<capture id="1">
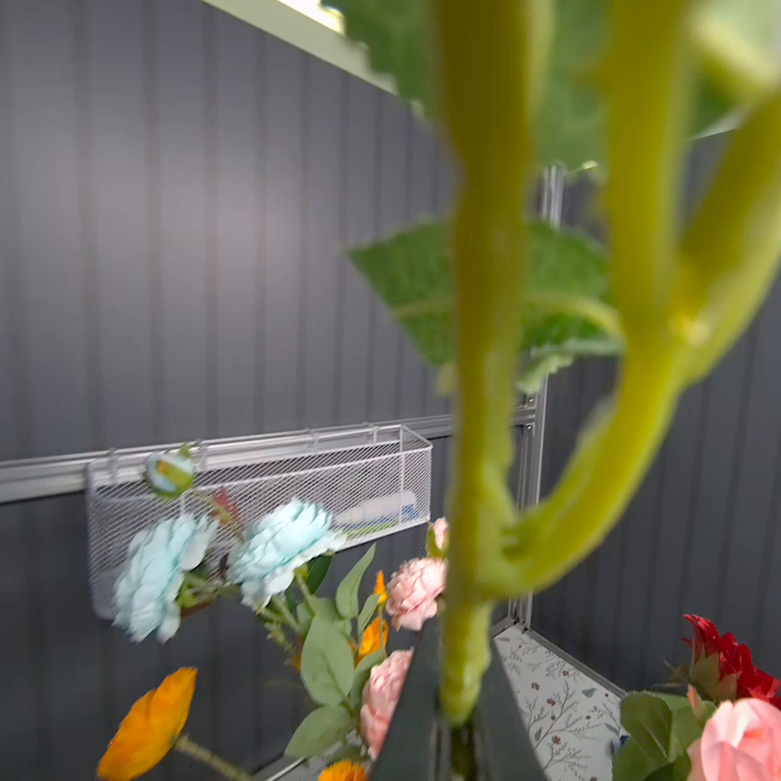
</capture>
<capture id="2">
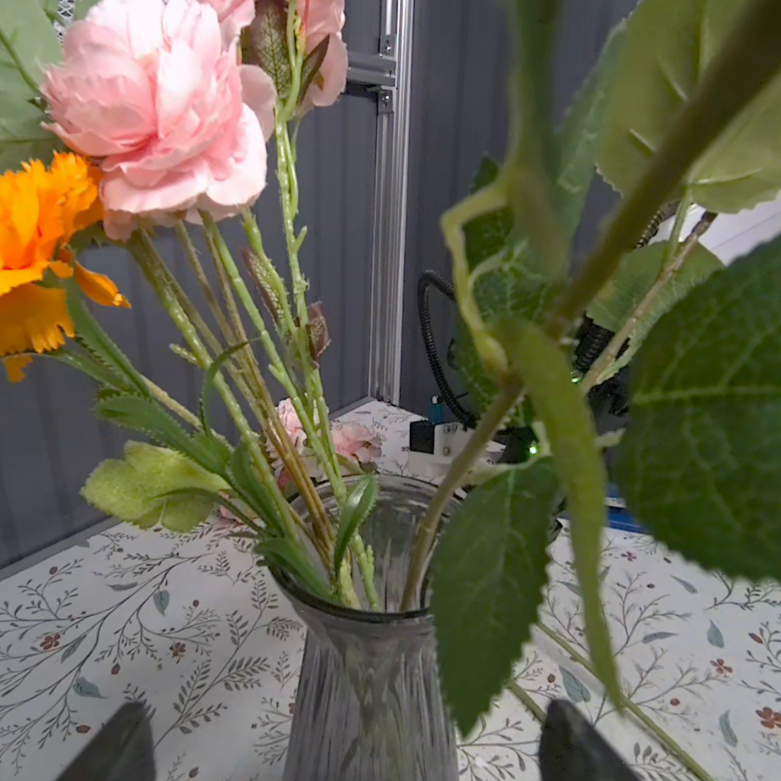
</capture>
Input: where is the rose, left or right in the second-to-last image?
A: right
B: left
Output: A
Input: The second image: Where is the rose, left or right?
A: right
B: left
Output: B
